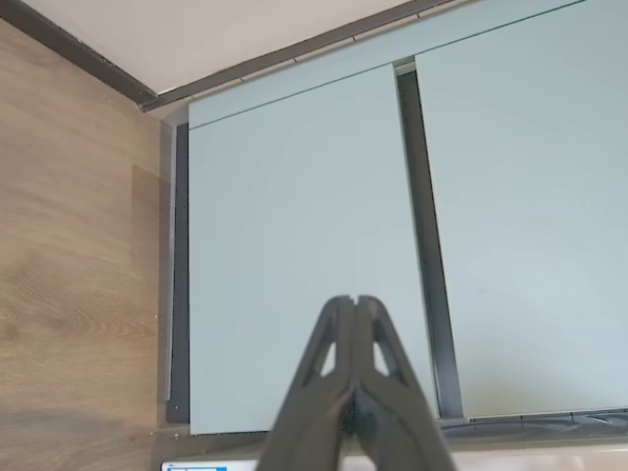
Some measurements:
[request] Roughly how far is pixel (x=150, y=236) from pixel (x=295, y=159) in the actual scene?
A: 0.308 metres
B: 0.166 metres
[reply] A: 0.308 metres
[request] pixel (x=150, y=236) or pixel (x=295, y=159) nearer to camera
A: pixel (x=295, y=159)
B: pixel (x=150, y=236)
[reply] A: pixel (x=295, y=159)
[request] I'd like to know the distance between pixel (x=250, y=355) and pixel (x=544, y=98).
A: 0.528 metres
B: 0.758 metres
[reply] A: 0.528 metres
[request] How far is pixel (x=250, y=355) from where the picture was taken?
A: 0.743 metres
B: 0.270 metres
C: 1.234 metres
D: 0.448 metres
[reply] A: 0.743 metres
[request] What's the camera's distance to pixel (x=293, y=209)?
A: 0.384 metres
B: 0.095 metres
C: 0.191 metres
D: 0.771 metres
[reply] D: 0.771 metres
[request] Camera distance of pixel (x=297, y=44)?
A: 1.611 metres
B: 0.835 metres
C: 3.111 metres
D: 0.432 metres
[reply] B: 0.835 metres
